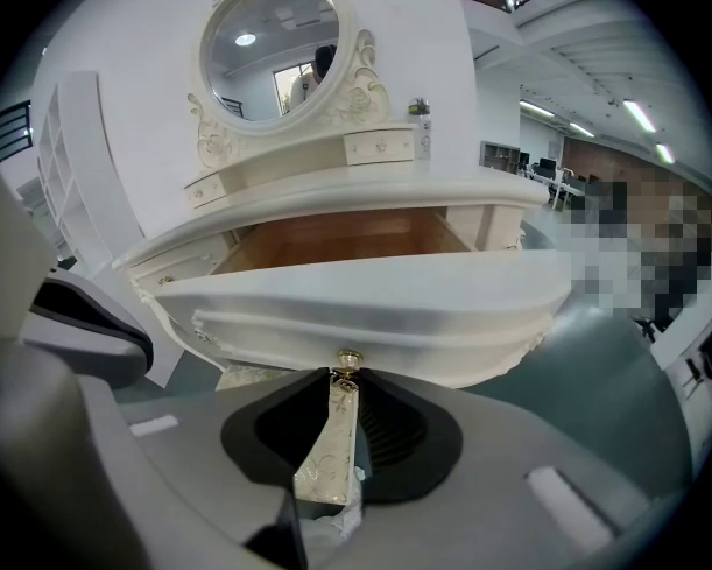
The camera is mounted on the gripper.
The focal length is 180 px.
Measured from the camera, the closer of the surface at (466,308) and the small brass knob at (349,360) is the surface at (466,308).
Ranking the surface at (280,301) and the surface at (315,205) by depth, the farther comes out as the surface at (315,205).
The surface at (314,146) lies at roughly 40.2cm from the camera.
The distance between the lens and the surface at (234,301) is 11.9cm.
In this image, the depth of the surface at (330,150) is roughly 41.7cm.
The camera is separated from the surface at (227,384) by 32.7cm.
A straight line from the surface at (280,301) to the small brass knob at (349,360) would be 6.5cm long.
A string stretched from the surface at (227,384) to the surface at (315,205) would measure 43.8cm.
